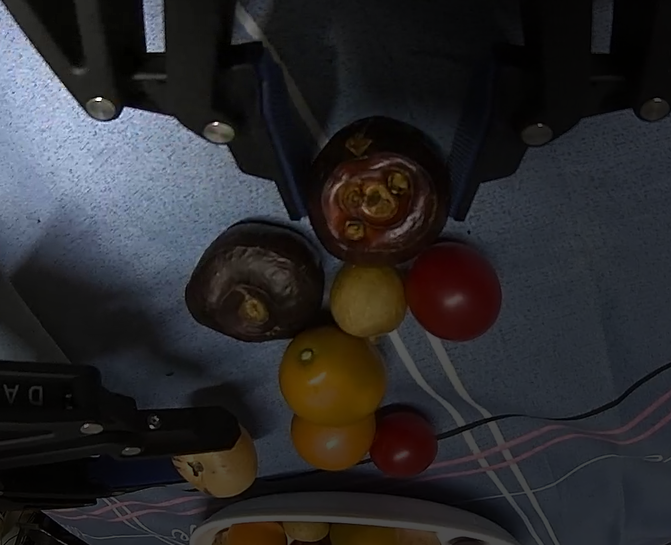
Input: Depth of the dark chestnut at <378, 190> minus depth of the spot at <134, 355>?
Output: -7.0 cm
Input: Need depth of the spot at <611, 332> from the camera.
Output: 13.8 cm
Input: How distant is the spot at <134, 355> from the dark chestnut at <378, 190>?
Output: 14.3 cm
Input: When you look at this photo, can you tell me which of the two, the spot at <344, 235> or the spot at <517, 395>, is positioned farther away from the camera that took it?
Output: The spot at <517, 395>
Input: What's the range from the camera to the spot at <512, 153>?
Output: 8.4 cm
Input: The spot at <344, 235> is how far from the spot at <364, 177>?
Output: 1.7 cm
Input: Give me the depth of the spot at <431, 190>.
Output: 10.6 cm
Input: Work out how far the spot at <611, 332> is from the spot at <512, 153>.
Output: 10.4 cm
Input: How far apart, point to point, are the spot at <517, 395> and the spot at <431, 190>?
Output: 10.2 cm
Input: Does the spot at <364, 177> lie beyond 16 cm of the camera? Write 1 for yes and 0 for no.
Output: 0
